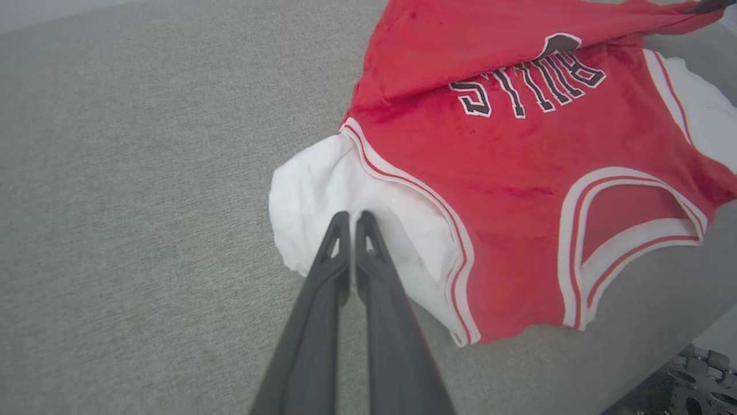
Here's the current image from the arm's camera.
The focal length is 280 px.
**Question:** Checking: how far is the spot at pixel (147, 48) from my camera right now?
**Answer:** From the viewpoint of this photo, the spot at pixel (147, 48) is 0.243 meters away.

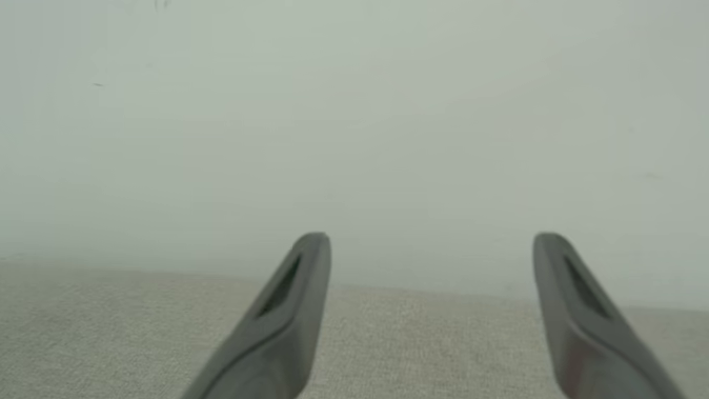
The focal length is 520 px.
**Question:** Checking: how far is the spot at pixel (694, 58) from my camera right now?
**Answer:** From the viewpoint of this photo, the spot at pixel (694, 58) is 0.475 meters away.

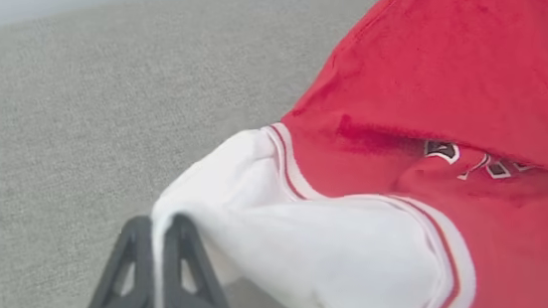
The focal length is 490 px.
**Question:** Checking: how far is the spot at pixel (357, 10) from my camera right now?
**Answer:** From the viewpoint of this photo, the spot at pixel (357, 10) is 0.435 meters away.

